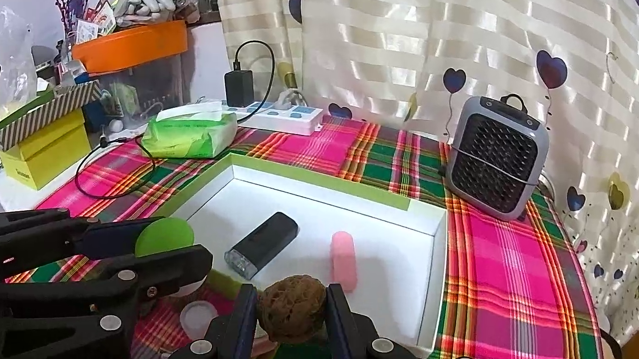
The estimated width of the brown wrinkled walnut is 1 inch.
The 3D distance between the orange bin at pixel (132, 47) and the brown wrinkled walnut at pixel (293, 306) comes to 21 inches.
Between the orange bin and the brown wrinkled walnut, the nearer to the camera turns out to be the brown wrinkled walnut.
